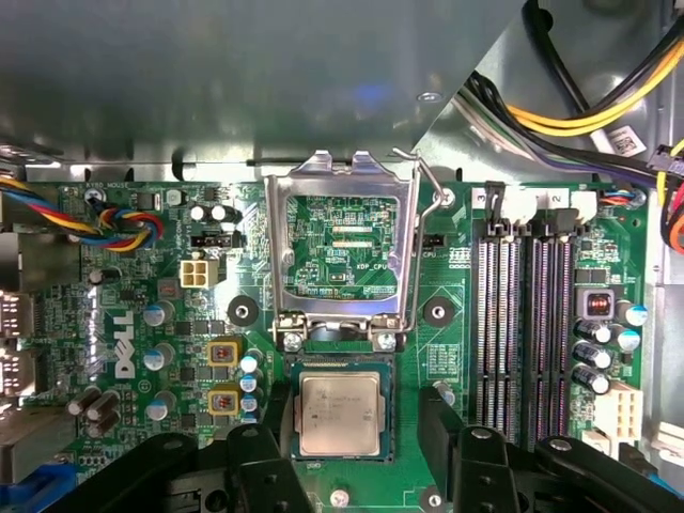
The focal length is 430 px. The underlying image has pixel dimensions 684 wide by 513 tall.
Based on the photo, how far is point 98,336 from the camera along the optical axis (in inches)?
6.44

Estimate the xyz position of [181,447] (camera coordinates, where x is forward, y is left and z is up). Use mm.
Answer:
(102, 38, -44)

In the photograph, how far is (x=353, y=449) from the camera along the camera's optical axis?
15.9 cm

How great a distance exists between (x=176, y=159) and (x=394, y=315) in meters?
0.102

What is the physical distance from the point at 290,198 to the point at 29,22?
0.103 meters

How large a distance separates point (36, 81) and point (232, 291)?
3.71 inches

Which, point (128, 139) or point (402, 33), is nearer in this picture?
point (402, 33)

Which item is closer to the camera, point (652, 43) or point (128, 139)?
point (128, 139)

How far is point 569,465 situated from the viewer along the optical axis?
0.098m

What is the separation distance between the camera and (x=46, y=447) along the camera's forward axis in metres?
0.148

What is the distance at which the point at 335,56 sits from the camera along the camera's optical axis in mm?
73

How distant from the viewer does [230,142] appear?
0.134 metres

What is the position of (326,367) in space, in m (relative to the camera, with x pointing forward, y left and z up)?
(0.159, 0.005, -0.038)

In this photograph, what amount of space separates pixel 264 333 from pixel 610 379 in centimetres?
13.5

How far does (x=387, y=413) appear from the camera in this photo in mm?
160

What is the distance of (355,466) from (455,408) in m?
0.045

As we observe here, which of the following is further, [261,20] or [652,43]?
[652,43]

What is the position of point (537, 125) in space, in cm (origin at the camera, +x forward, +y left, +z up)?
(13.8, -6.5, 4.6)

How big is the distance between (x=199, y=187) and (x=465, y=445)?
0.409ft

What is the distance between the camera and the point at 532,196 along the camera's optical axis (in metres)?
0.144

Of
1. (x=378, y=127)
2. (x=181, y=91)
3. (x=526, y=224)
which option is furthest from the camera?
(x=526, y=224)

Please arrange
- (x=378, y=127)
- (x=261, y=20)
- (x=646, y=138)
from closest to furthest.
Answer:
(x=261, y=20)
(x=378, y=127)
(x=646, y=138)

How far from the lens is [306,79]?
3.27 inches
